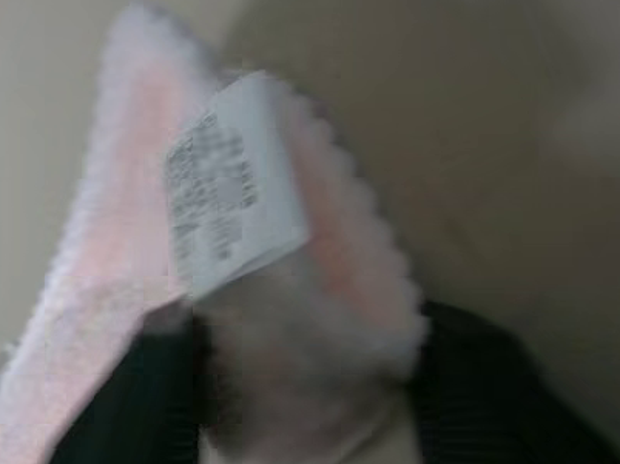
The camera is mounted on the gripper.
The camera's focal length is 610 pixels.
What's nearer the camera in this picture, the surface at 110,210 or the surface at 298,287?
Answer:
Should be the surface at 298,287.
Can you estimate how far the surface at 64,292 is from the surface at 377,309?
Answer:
I get 10.3 cm.
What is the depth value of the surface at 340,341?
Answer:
The surface at 340,341 sits about 7.9 cm away.
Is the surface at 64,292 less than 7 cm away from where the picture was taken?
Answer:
No.
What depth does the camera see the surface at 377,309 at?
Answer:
It's roughly 7.9 cm from the lens.
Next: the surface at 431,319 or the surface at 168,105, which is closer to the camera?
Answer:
That would be the surface at 431,319.
